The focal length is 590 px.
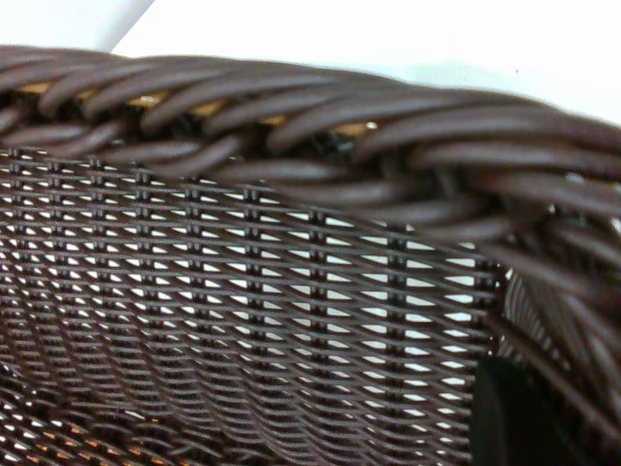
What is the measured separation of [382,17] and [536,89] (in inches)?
3.80

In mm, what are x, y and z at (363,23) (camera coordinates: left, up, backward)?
(-33, 121, -334)

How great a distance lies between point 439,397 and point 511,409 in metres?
0.087

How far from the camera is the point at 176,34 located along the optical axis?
17.09 inches

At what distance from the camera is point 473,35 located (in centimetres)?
29.7

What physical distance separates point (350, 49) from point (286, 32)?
5.1 cm

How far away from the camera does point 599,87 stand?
0.257 m

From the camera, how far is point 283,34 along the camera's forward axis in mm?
370

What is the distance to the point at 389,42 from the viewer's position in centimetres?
32.5

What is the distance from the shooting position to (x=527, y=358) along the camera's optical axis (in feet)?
0.419

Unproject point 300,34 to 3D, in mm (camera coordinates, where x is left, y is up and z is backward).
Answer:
(3, 124, -361)

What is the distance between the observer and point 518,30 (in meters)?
0.283

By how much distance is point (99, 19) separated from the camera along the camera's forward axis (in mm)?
456

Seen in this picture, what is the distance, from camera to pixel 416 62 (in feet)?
1.035

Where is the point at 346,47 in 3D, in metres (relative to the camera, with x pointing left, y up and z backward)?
(-0.024, 0.110, -0.341)
